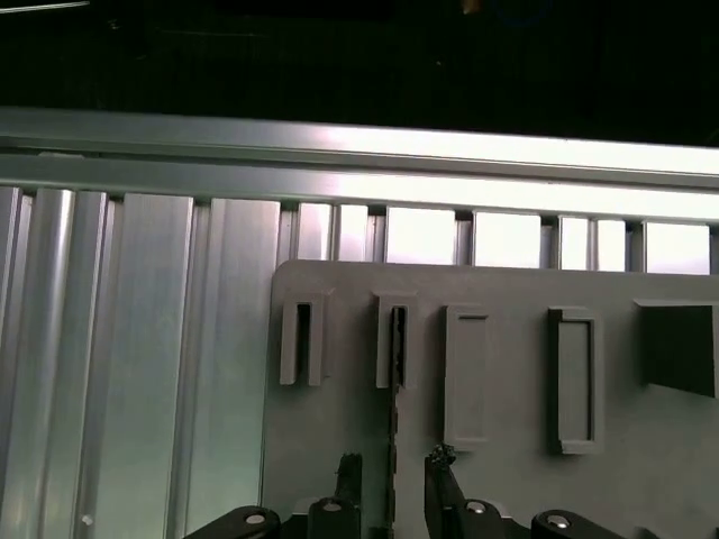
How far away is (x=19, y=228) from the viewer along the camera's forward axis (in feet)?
0.642

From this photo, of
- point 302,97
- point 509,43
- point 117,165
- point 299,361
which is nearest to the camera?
point 299,361

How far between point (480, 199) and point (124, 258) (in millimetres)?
161

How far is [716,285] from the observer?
0.198 metres

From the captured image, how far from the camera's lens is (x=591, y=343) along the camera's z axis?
0.182 meters

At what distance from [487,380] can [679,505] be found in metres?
0.099

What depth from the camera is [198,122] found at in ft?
0.655

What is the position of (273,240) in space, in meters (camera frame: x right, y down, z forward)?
(-0.037, -0.015, 0.198)

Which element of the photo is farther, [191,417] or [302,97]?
[302,97]

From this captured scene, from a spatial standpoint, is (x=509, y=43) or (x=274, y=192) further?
(x=509, y=43)

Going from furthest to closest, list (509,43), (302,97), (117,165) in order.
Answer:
1. (509,43)
2. (302,97)
3. (117,165)

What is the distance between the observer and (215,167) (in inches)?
7.84

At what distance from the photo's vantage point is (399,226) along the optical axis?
0.200 metres

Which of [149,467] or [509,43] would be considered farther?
[509,43]

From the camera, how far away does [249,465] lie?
19.1 cm

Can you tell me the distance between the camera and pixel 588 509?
0.188m

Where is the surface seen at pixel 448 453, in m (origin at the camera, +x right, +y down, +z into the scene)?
(0.037, 0.072, 0.180)

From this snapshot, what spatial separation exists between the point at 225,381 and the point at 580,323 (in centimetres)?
15.2

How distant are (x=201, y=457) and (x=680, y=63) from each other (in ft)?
3.971

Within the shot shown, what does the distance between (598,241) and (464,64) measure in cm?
85.2

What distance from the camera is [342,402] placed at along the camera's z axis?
0.189 meters

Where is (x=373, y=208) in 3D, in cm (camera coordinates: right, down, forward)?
(0.7, -3.0, 20.2)

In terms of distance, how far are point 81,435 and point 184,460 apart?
46 mm
